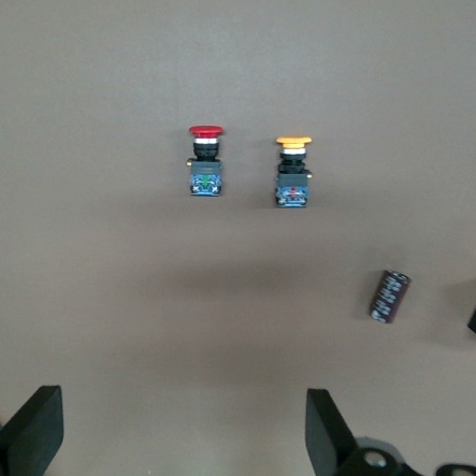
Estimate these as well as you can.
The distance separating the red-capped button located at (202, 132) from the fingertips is 351 millimetres.
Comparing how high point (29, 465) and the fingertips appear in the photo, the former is lower.
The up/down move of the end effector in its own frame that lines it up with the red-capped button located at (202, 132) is 152 millimetres up.
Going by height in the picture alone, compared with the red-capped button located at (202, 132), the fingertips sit lower.
